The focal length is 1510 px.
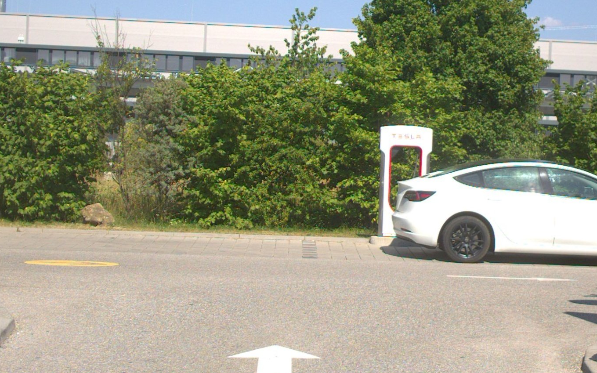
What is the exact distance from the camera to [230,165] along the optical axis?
2563 cm

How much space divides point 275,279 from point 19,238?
739 centimetres

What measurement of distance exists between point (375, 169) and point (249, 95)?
2567 millimetres

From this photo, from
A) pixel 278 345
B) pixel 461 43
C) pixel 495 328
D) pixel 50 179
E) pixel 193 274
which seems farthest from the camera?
pixel 461 43

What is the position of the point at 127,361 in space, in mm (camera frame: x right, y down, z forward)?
(-1060, 1078, 9372)

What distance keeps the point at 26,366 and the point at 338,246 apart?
13397 millimetres

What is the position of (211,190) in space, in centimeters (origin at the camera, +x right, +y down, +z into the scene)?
(-146, 6, 2523)

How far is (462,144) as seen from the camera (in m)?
25.5

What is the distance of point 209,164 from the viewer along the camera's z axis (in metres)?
25.3

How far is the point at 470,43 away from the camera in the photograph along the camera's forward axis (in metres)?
27.5

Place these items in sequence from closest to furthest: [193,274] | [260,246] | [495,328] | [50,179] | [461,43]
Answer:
[495,328], [193,274], [260,246], [50,179], [461,43]

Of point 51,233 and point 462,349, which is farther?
point 51,233

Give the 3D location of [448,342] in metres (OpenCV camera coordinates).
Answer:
(1.03, 1.07, 10.36)

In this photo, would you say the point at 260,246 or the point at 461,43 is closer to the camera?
the point at 260,246

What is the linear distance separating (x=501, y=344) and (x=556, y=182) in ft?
34.8

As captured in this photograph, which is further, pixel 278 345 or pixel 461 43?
pixel 461 43

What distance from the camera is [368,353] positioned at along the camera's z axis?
387 inches

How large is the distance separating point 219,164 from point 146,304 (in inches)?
519

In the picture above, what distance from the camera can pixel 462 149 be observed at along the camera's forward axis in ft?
82.7

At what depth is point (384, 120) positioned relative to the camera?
25219 millimetres

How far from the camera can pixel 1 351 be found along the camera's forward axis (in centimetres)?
966

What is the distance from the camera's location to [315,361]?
31.1 feet

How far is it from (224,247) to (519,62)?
8.41 metres
